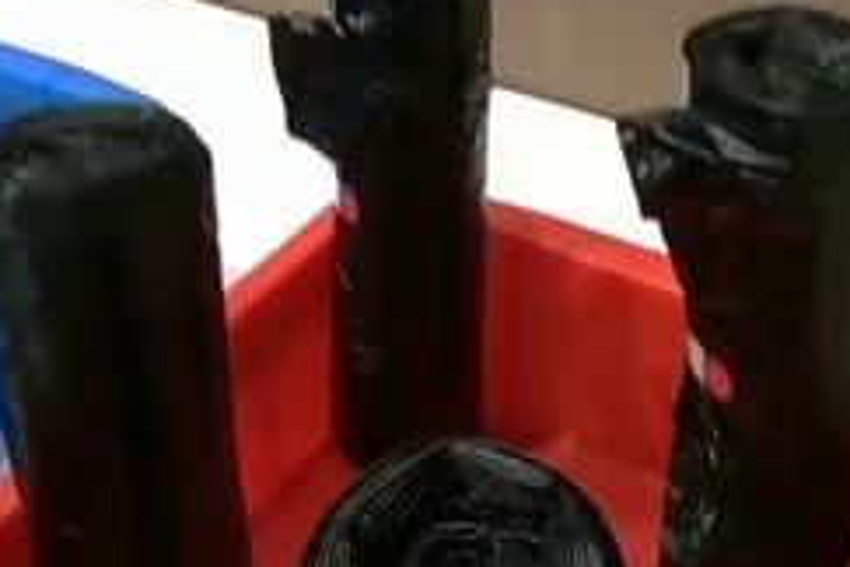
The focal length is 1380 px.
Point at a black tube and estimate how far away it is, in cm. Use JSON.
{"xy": [82, 204], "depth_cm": 22.9}
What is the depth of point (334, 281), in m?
0.379
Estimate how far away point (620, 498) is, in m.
0.390
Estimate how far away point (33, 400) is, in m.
0.250
